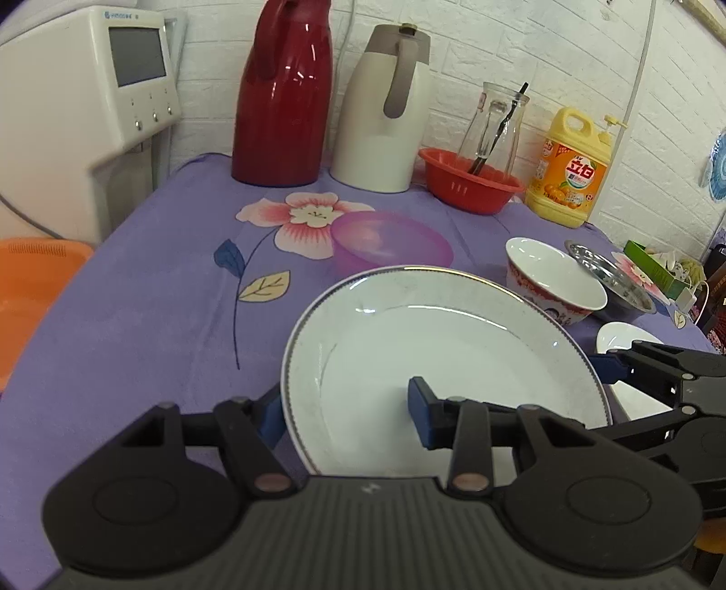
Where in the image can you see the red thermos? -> (283, 95)
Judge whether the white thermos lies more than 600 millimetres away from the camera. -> no
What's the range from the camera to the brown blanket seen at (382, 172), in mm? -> I don't see a brown blanket.
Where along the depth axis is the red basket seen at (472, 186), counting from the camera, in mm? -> 467 millimetres
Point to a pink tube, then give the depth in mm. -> The camera can't see the pink tube from here.
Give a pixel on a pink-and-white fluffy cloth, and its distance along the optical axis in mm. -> I don't see a pink-and-white fluffy cloth.
